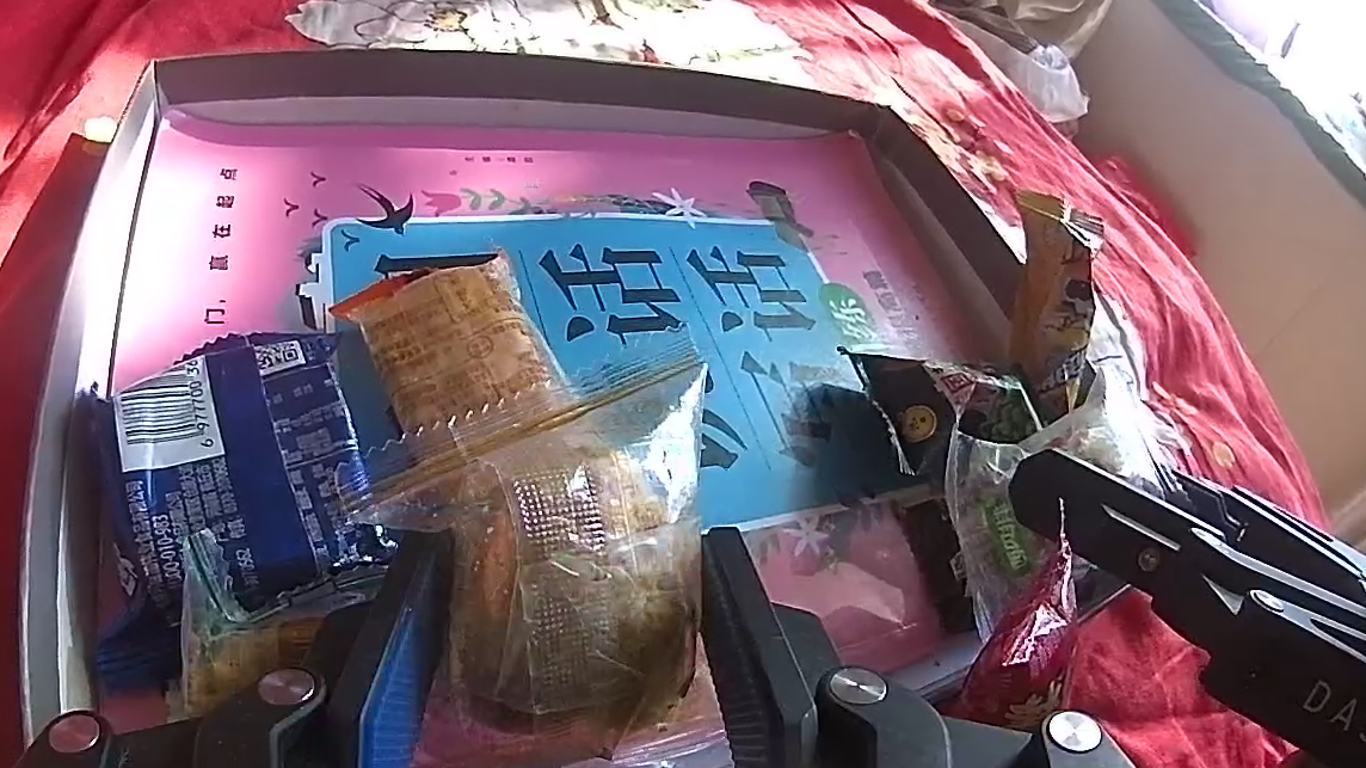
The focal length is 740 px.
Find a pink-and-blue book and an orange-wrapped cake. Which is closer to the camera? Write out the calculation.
Pink-and-blue book: pixel (664, 305), depth: about 22.1 cm
Orange-wrapped cake: pixel (461, 352), depth: about 16.3 cm
Comparison: 16.3 < 22.1
Answer: orange-wrapped cake
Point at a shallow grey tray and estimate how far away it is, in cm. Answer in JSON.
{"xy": [49, 496], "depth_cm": 11.4}
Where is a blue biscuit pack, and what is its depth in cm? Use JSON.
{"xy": [234, 460], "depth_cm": 13.2}
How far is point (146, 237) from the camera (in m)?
0.18
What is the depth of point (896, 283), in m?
0.26
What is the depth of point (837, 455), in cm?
20.0
